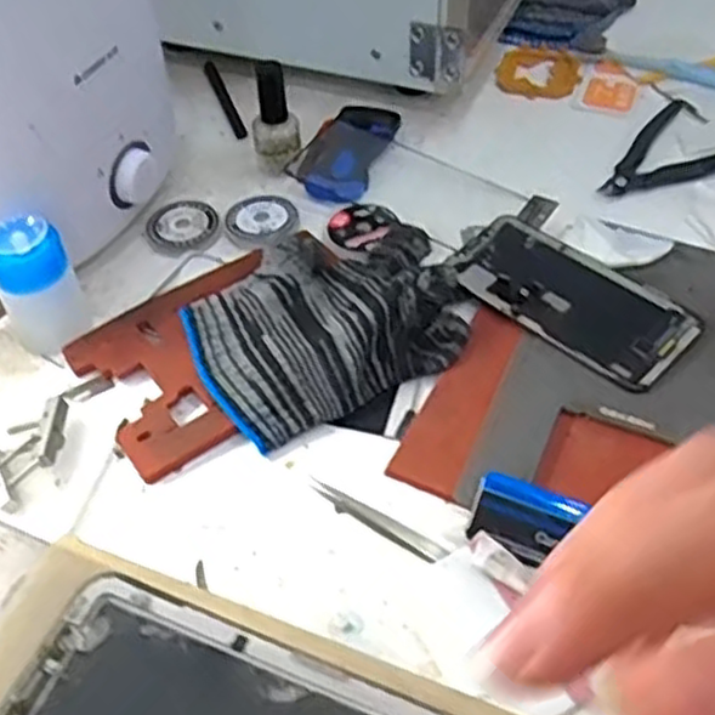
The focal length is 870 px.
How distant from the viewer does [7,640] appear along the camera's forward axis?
9.04 inches

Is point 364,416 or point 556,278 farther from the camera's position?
point 556,278

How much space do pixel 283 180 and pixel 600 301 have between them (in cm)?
22.8

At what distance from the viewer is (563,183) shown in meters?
0.578

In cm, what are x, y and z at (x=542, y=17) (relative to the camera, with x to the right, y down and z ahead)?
(15.2, -28.0, 71.1)

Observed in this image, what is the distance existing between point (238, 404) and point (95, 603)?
22.3 centimetres

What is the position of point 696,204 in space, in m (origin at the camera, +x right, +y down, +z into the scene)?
(0.213, -0.097, 0.551)

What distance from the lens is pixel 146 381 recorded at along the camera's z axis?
477 millimetres

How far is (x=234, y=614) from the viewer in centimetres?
22.9

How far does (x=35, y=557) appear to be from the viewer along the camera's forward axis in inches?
9.64

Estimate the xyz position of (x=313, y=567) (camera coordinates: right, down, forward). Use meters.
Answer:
(-0.020, 0.097, 0.408)

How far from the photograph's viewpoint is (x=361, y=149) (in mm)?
597

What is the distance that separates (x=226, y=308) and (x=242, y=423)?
74mm

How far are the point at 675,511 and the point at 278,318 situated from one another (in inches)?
13.72

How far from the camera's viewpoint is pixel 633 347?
468 mm

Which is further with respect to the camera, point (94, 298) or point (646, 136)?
point (646, 136)

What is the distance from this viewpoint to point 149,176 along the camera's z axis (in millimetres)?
533

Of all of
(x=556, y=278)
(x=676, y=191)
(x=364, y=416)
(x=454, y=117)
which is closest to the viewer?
(x=364, y=416)

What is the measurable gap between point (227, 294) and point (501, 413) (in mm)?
168

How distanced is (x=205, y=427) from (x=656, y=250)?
0.926 feet

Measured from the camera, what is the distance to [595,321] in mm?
482

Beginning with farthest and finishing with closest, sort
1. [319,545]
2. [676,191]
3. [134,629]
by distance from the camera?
[676,191] → [319,545] → [134,629]

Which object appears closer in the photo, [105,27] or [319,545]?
[319,545]
